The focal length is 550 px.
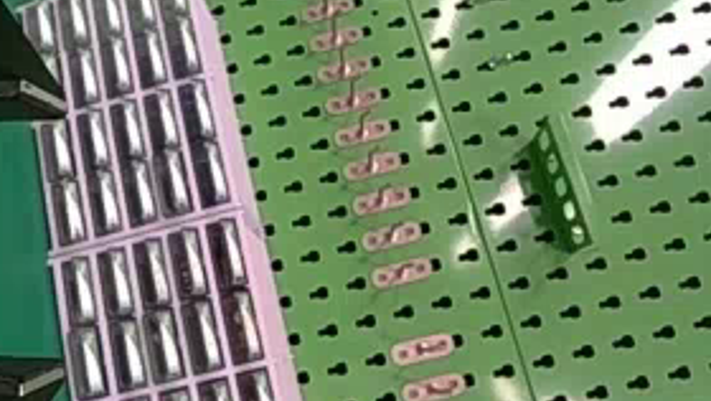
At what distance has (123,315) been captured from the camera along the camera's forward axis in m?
0.553

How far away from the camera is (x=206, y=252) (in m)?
0.570

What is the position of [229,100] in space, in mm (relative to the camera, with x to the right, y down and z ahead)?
(-173, -137, 748)

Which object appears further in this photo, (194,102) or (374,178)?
(374,178)

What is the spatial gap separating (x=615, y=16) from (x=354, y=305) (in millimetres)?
538

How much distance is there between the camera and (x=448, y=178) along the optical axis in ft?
2.459

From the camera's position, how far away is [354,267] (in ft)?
2.369

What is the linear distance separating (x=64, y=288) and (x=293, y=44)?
1.518 ft

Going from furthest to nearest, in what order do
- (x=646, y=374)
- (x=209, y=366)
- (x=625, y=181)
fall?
(x=625, y=181), (x=646, y=374), (x=209, y=366)

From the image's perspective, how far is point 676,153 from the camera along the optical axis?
75.4 centimetres

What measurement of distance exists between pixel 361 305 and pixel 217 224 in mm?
232

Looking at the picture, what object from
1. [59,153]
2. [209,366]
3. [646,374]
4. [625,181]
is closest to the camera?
[209,366]

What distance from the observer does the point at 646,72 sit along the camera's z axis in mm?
786

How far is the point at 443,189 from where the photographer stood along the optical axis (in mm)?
751

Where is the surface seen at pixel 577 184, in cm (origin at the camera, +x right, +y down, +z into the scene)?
(25.5, -1.8, 66.6)

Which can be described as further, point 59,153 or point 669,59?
point 669,59

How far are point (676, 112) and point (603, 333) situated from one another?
0.310 metres

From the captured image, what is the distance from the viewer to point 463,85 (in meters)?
0.787

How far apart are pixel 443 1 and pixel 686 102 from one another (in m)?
0.350

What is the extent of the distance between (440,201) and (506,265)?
0.116m

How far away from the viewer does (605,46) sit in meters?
0.797

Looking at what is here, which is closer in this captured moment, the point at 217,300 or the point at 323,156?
the point at 217,300

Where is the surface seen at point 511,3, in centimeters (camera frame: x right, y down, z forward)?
(21.7, -27.6, 81.7)
